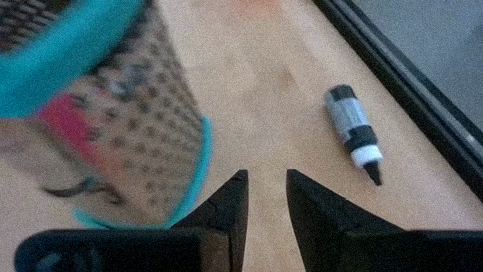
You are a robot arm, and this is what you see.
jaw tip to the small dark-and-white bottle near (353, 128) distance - 18.7 cm
